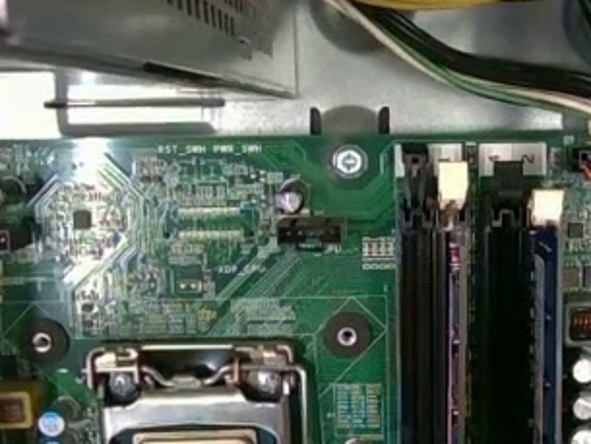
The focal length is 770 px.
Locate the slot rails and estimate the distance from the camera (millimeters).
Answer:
[421,318], 185 millimeters

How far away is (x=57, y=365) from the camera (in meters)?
0.202

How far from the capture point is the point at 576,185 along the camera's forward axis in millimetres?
182

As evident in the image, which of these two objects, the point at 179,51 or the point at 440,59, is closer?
the point at 179,51

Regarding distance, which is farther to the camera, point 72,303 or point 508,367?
point 72,303

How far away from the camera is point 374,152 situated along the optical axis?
0.186 m

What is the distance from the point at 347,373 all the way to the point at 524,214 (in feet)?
0.198

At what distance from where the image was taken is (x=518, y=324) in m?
0.173

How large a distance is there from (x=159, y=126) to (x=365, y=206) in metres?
0.054

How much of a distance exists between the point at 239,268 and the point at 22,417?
6.4 cm

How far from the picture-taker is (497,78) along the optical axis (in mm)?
177

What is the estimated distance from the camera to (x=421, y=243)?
18.3cm

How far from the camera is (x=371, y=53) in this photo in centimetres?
19.3

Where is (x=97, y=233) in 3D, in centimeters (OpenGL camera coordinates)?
(-4.7, -0.3, -19.7)

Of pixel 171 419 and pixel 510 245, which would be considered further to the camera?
pixel 171 419

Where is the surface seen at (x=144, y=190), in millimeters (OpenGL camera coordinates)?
(-36, 8, -194)

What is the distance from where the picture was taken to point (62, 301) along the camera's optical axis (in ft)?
0.655

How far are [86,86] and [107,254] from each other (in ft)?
0.138
